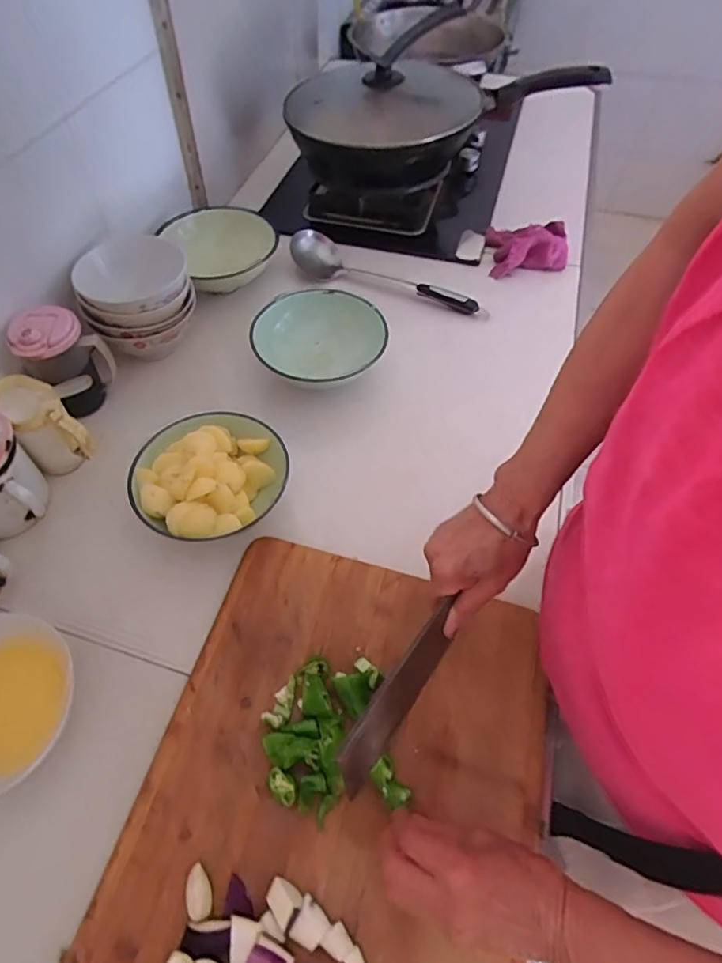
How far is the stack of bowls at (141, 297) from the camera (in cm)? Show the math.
Edges: (74, 295), (196, 295)
Actual span ~ 17.5 cm
Span in the image = 196 - 74 = 122 px
Focal length ~ 530 px
Distance = focal length * actual span / span in the image = 530 * 17.5 / 122 = 76.0 cm
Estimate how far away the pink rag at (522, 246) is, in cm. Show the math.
Edges: (485, 245), (566, 235)
Actual span ~ 13.7 cm
Span in the image = sqrt((566 - 485)**2 + (245 - 235)**2) = 82 px
Distance = focal length * actual span / span in the image = 530 * 13.7 / 82 = 88.5 cm
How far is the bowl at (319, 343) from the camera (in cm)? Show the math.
Edges: (248, 337), (389, 337)
Actual span ~ 19.5 cm
Span in the image = 389 - 248 = 141 px
Distance = focal length * actual span / span in the image = 530 * 19.5 / 141 = 73.3 cm
